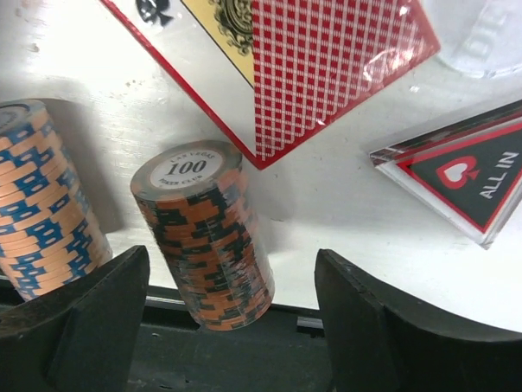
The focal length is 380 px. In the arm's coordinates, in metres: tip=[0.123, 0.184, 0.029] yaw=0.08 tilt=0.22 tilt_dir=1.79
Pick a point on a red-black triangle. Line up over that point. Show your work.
Red-black triangle: pixel (471, 170)
Spot straight below the gripper: (230, 253)
Error right in the picture ~ 0.092 m
Error up in the picture ~ 0.031 m
Picture right, in the arm's axes = (cos(yaw), sin(yaw)) = (cos(0.08), sin(0.08)) = (0.997, 0.080)
Picture up, in the arm's axes = (-sin(yaw), cos(yaw)) = (-0.080, 0.997)
Move = error right * picture right + error up * picture up = 0.092 * (0.997, 0.080) + 0.031 * (-0.080, 0.997) = (0.089, 0.038) m
Goal = tip + move = (0.123, 0.184) + (0.089, 0.038) = (0.212, 0.222) m
Length of the move = sqrt(0.089**2 + 0.038**2) = 0.097 m
Lined up to begin with (within 0.02 m)? 0.097 >= 0.02, so no
